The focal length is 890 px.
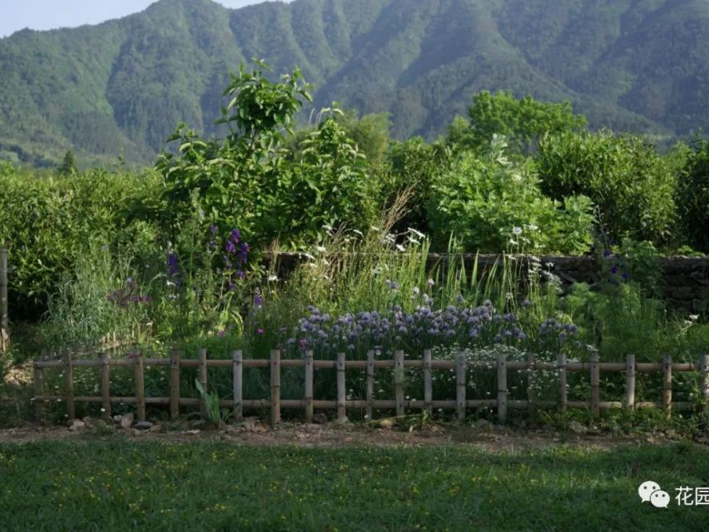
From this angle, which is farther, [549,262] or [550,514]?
[549,262]

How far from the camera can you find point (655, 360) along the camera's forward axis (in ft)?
21.4

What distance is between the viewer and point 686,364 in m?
6.09

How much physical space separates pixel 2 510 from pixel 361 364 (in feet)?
9.04

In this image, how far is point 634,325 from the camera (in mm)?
6843

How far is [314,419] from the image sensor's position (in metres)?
6.29

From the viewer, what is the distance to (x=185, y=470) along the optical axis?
4722mm

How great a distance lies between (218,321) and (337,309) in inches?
45.2

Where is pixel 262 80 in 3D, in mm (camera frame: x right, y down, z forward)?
(-940, -1904, 9101)

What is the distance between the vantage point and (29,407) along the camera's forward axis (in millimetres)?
6518

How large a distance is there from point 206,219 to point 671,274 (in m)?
4.76

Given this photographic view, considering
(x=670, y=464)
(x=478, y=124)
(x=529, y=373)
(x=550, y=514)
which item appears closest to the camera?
(x=550, y=514)

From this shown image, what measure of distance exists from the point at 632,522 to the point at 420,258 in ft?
16.7

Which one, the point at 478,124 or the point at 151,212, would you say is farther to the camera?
the point at 478,124

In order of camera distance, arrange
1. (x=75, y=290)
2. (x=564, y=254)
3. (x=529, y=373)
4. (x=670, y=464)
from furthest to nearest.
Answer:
1. (x=564, y=254)
2. (x=75, y=290)
3. (x=529, y=373)
4. (x=670, y=464)

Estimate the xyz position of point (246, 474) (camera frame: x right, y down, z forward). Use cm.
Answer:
(-57, 109, 466)

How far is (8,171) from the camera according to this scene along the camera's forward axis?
39.8ft

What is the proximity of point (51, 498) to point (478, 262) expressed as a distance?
18.6 feet

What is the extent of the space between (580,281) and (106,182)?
18.8 feet

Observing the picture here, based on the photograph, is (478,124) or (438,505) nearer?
(438,505)

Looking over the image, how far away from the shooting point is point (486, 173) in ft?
35.0

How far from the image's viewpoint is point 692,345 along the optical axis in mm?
6816

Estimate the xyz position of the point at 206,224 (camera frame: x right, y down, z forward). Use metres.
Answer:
(-1.51, -0.42, 9.09)
